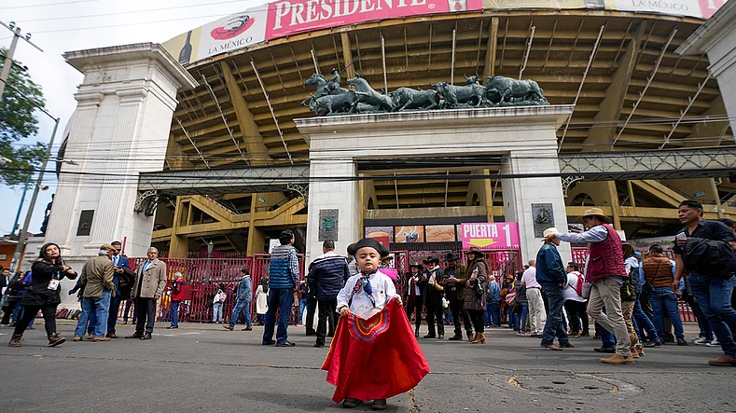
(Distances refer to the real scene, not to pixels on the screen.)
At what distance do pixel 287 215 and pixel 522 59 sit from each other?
18.8m

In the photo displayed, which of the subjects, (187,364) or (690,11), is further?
(690,11)

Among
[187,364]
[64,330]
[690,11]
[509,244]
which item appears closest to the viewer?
[187,364]

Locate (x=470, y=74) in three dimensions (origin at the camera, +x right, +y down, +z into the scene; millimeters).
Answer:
(6984, -9010, 25771)

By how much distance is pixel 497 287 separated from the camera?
12.2 m

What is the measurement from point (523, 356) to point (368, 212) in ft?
70.7

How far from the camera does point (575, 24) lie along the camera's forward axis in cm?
2275

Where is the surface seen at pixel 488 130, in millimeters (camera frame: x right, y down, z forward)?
(4988, -3168, 15699)

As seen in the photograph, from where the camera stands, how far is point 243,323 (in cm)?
1327

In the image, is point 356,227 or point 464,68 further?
point 464,68

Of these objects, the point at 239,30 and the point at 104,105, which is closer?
the point at 104,105

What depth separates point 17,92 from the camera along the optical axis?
60.9ft

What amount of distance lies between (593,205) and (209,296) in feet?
86.0

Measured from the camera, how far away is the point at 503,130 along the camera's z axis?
15645 millimetres

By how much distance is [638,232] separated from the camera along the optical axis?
104 feet

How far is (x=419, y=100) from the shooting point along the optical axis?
16339 millimetres

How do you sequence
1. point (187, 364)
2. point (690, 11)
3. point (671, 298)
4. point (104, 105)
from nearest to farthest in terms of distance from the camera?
point (187, 364) < point (671, 298) < point (104, 105) < point (690, 11)

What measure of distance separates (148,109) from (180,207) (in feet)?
48.5

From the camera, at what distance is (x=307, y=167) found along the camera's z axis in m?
16.5

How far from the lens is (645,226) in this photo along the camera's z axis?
29641 mm

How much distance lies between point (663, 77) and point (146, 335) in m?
31.3

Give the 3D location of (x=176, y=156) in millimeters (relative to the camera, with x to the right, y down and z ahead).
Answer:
(-15180, -3995, 30075)

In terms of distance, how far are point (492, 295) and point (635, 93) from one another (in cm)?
2188
